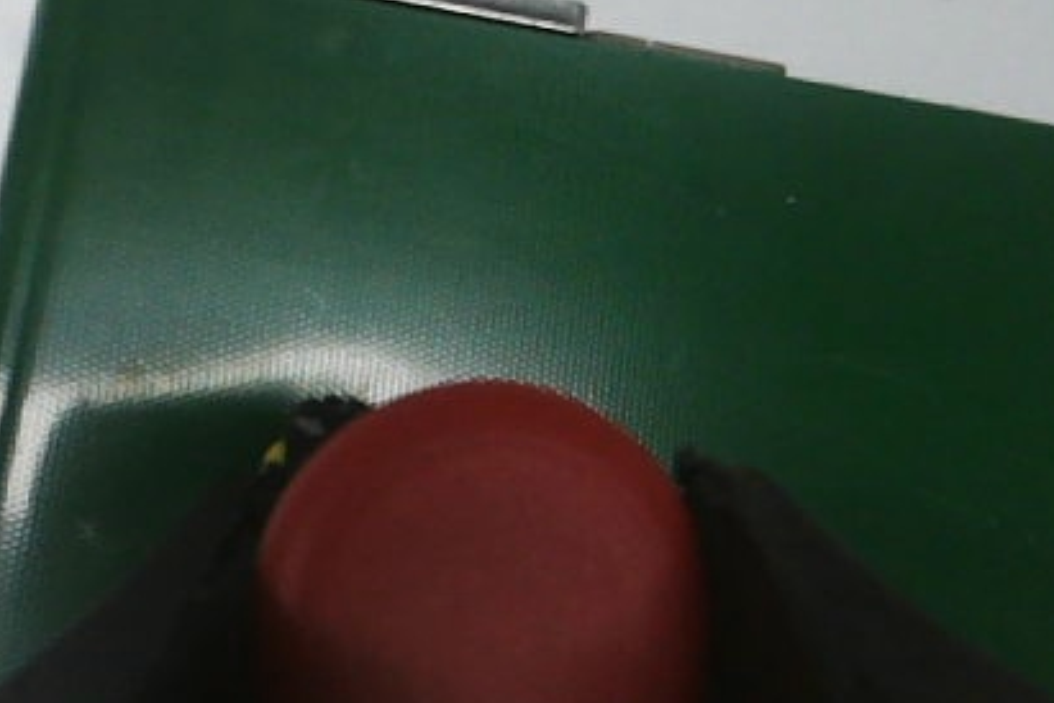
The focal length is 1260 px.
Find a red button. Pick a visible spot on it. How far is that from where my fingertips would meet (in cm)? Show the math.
Where the fingertips would meet: pixel (472, 631), depth ~ 11.6 cm
Red button: pixel (483, 573), depth ~ 9.9 cm
Ahead = object depth - fingertip depth = 9.9 - 11.6 = -1.7 cm
Right of the fingertips ~ 0.1 cm
Down from the fingertips ~ -0.9 cm
Distance = sqrt(ahead**2 + right**2 + down**2) = sqrt((-1.7)**2 + 0.1**2 + (-0.9)**2) = 1.9 cm
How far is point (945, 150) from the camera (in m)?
0.201
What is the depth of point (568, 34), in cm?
19.3
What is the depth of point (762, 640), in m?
0.089
